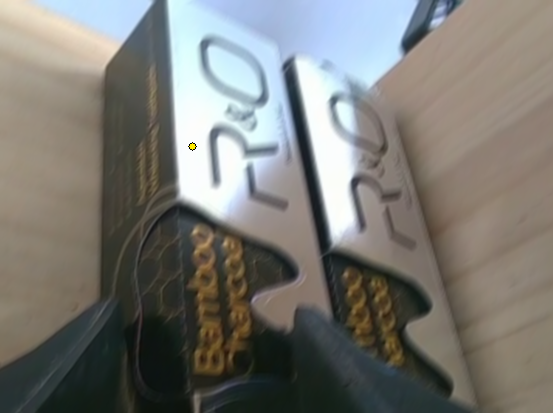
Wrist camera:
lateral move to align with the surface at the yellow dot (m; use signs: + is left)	+0.004
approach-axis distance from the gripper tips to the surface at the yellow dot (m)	0.041
